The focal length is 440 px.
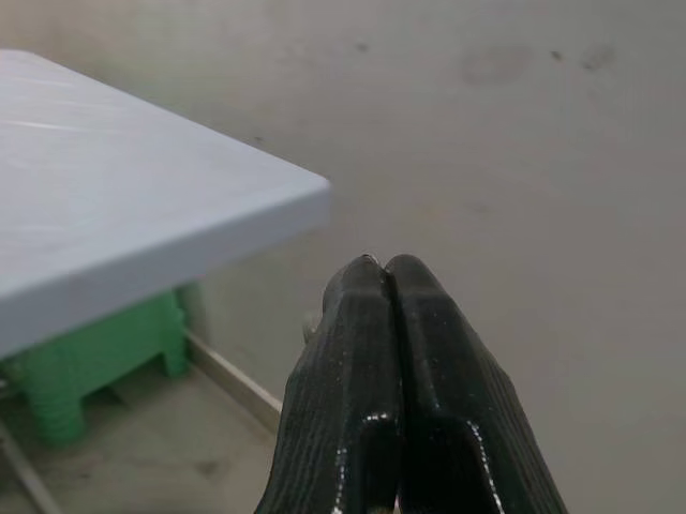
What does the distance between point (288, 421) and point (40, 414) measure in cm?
105.3

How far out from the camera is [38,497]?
0.788m

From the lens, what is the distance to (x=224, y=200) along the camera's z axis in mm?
397

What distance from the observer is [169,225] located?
0.343 meters

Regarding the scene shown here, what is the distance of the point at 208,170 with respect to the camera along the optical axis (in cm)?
45.8

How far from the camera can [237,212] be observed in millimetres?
380

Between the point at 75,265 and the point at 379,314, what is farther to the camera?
the point at 75,265

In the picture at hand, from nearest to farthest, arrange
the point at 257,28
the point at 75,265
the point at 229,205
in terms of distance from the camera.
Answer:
the point at 75,265 < the point at 229,205 < the point at 257,28

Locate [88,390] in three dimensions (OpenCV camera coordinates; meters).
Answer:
(-0.539, 0.294, 0.926)

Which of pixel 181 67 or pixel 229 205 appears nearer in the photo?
pixel 229 205

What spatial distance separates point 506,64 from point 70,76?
2.487 feet

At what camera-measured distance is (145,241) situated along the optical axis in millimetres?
317

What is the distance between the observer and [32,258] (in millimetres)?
281

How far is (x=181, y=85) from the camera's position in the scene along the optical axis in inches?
34.27

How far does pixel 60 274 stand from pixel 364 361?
0.274 metres

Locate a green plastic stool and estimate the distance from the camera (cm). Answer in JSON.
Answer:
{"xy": [97, 364], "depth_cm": 92.1}

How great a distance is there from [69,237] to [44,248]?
0.066 ft

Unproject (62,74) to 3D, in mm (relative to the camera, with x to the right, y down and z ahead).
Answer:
(-512, -331, 798)
